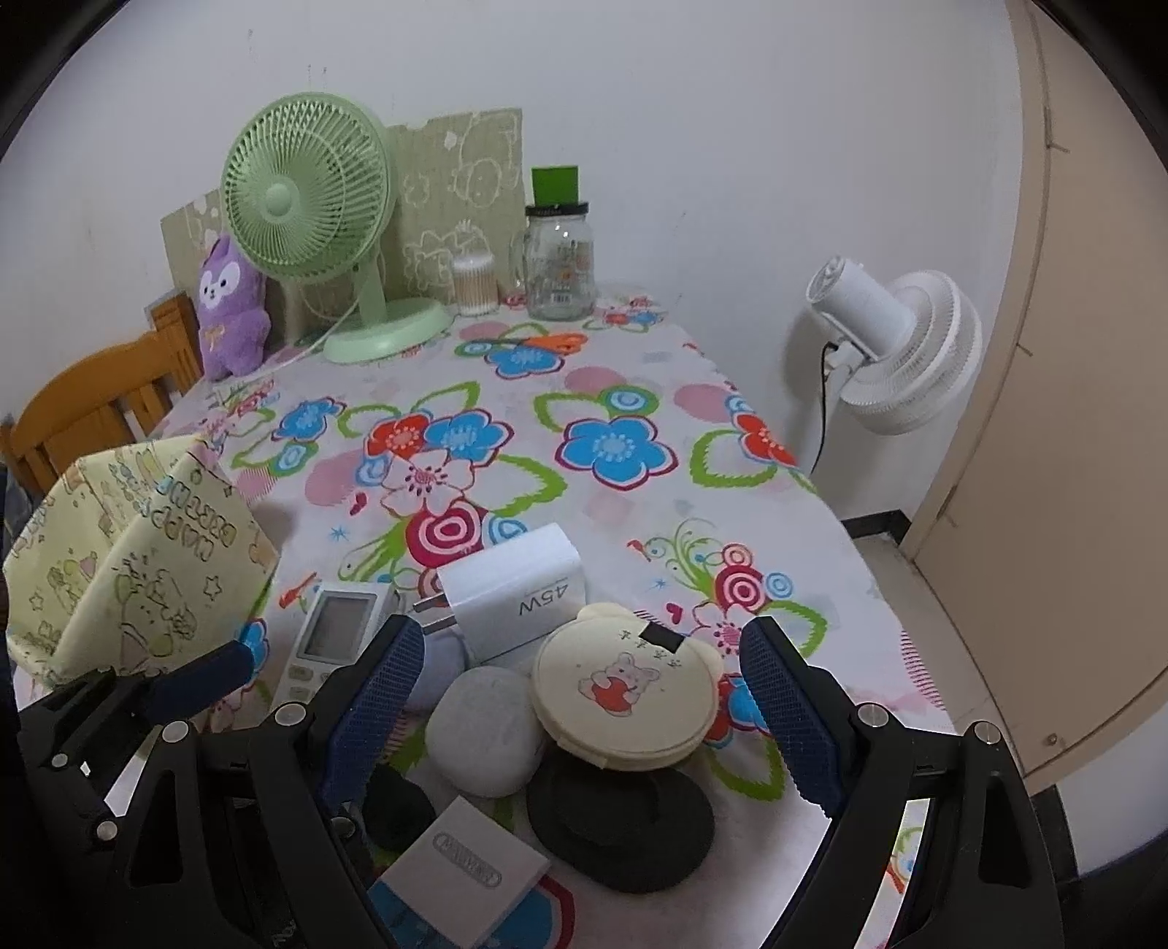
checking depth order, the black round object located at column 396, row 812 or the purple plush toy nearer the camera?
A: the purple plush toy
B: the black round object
B
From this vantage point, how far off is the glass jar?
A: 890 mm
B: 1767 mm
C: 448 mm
C
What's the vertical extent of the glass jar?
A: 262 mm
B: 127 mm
B
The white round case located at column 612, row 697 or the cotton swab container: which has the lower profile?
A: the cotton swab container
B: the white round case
B
